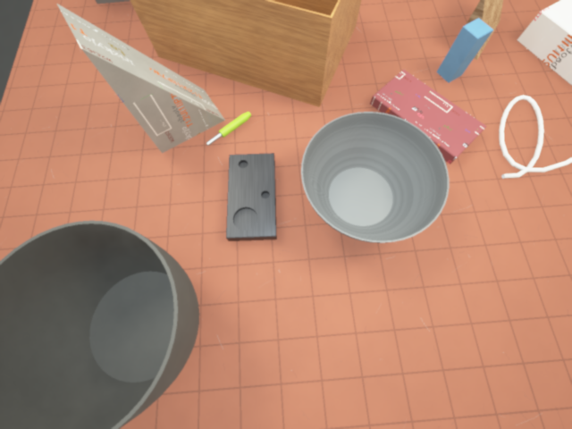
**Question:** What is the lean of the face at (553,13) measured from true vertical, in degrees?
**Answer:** 89

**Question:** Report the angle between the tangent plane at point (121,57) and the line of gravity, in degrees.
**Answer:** 31

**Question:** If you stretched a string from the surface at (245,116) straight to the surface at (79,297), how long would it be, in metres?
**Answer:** 0.218

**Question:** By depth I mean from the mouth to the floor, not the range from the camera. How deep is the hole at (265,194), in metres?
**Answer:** 0.005

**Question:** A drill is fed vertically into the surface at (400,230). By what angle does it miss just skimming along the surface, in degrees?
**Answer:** 29

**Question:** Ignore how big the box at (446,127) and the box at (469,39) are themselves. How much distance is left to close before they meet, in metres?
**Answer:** 0.032

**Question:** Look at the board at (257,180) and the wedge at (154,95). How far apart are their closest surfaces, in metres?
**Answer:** 0.047

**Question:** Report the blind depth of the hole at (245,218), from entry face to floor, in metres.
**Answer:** 0.004

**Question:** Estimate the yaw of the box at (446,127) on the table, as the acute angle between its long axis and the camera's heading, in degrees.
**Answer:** 41

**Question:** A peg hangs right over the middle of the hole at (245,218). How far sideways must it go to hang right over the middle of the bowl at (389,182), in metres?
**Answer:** 0.109

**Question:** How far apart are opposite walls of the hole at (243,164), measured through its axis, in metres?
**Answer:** 0.009

